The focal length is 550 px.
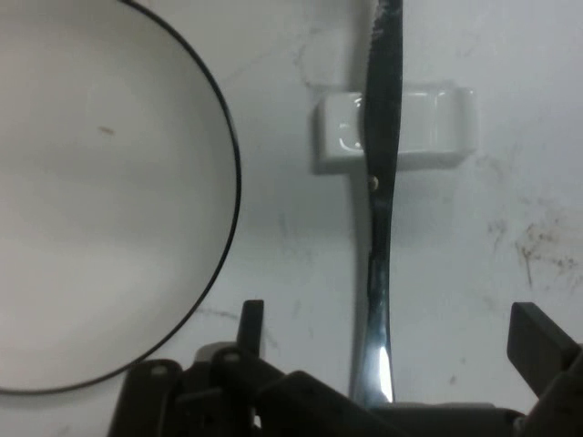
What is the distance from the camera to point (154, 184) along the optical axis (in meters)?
0.283

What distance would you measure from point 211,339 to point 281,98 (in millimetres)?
129

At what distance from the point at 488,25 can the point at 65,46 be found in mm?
220

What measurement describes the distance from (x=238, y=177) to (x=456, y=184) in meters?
0.113

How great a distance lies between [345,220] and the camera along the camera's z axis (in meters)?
0.285

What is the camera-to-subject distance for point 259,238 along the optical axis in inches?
11.18

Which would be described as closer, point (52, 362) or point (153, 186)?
point (52, 362)

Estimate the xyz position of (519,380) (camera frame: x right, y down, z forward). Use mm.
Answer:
(116, 83, 282)

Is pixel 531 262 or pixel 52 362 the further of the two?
pixel 531 262

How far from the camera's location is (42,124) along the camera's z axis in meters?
0.284

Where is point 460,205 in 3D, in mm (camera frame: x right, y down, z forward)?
(87, -7, 287)

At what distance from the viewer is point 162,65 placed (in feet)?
0.928

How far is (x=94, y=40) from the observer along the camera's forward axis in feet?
0.936

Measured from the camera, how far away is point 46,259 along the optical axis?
280mm

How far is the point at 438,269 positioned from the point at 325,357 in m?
0.074

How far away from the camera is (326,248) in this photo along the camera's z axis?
11.19 inches

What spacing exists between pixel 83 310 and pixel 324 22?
0.193 metres

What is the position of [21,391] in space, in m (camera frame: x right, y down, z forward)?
(-0.122, 0.079, 0.251)

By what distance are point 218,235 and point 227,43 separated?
0.101m

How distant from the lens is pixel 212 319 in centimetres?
28.1
